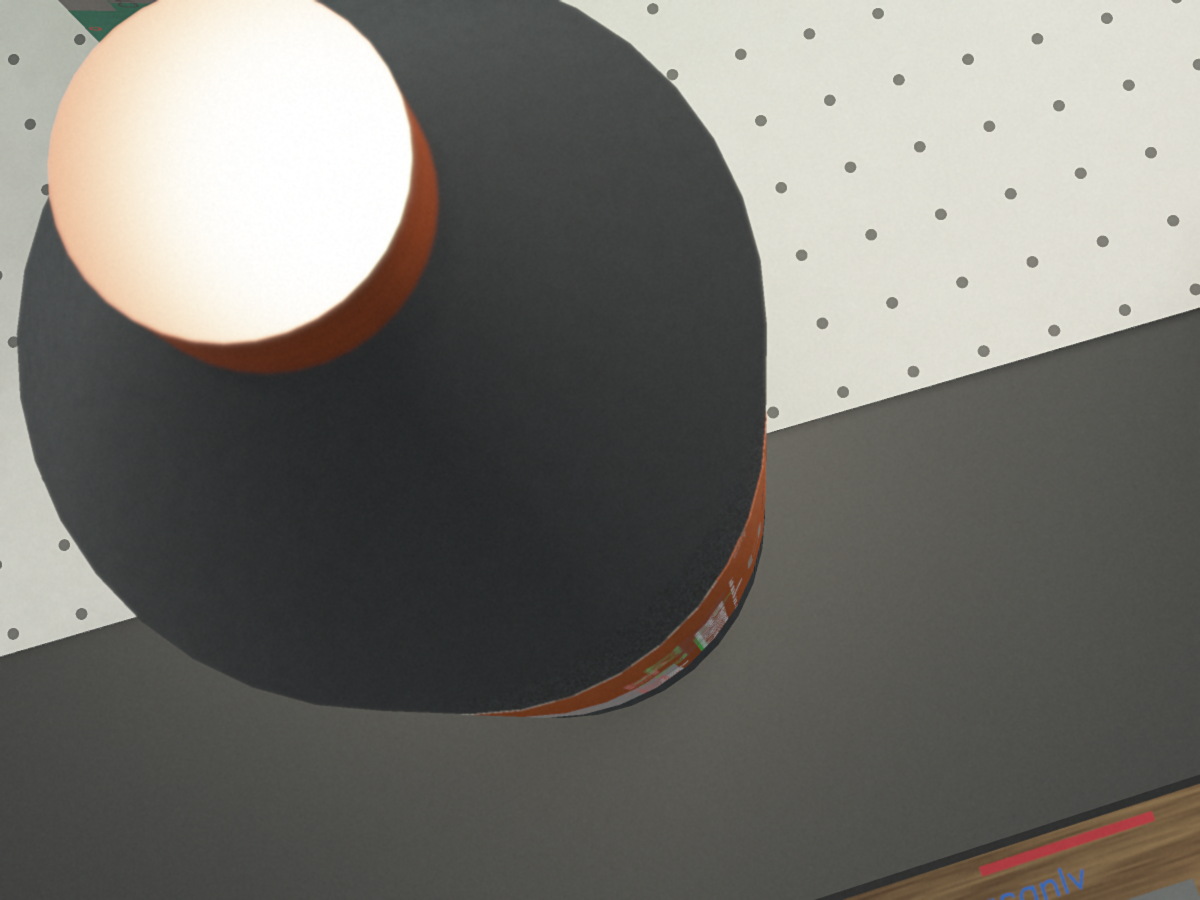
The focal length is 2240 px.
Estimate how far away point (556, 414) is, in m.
0.226
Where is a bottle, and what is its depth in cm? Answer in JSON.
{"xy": [400, 352], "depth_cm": 20.5}
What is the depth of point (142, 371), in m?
0.216
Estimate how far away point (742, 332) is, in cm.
25.3
